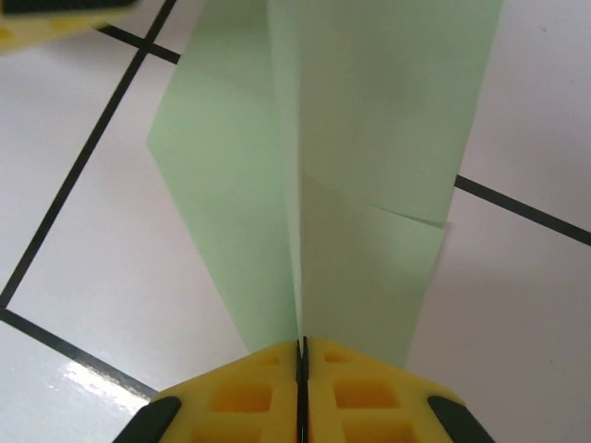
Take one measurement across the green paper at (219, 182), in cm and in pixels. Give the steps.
Actual size ~ 10.5 cm
Edges: (200, 20), (237, 328)
Size in the image = sqrt((237 - 200)**2 + (328 - 20)**2) = 310 px
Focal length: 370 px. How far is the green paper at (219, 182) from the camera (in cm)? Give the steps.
Depth = focal length * actual size / size in the image = 370 * 10.5 / 310 = 12.5 cm
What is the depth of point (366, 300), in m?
0.11
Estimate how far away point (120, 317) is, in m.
0.11
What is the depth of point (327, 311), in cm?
11.0
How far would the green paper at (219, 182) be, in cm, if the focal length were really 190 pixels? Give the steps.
Depth = focal length * actual size / size in the image = 190 * 10.5 / 310 = 6.4 cm
